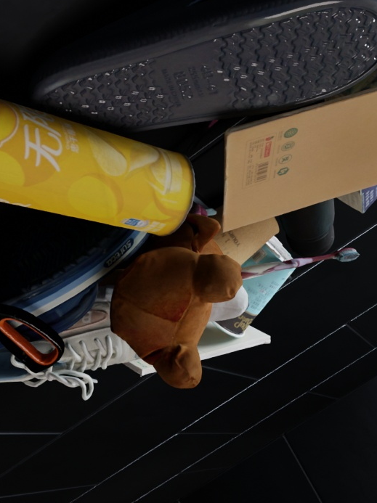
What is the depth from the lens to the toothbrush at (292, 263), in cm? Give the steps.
Edges: (241, 275), (358, 252)
Real size parallel to the image plane: about 14.6 cm
Apparent size = sqrt((358 - 241)^2 + (275 - 252)^2) = 119 px
Focal length: about 670 px
Distance from the camera = focal length * real size / apparent size = 670 * 14.6 / 119 = 82.2 cm
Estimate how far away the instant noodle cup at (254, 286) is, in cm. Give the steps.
Edges: (284, 247), (218, 328)
Real size parallel to the image plane: about 13.7 cm
Apparent size = sqrt((284 - 218)^2 + (328 - 247)^2) = 104 px
Distance from the camera = focal length * real size / apparent size = 670 * 13.7 / 104 = 88.3 cm
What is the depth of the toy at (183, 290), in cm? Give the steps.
Edges: (211, 216), (147, 363)
Real size parallel to the image plane: about 14.6 cm
Apparent size = sqrt((211 - 147)^2 + (363 - 216)^2) = 160 px
Distance from the camera = focal length * real size / apparent size = 670 * 14.6 / 160 = 61.1 cm
